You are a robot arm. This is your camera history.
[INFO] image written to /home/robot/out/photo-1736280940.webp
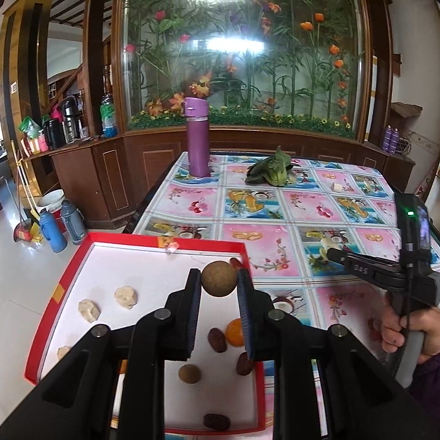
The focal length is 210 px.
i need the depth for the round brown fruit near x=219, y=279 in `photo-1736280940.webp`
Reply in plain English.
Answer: Depth: 10.9 cm.
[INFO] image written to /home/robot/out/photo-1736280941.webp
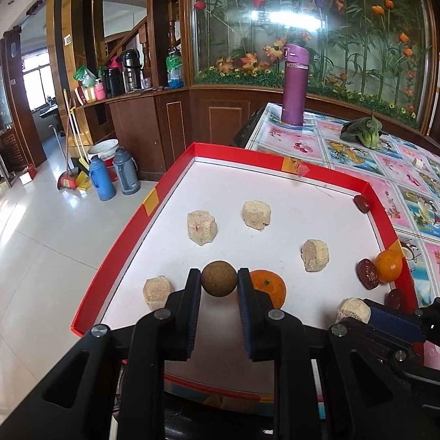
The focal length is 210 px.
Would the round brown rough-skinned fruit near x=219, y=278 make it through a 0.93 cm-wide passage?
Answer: no
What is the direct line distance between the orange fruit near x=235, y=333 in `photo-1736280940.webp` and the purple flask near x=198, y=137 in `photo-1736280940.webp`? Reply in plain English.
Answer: Around 47.4 cm.
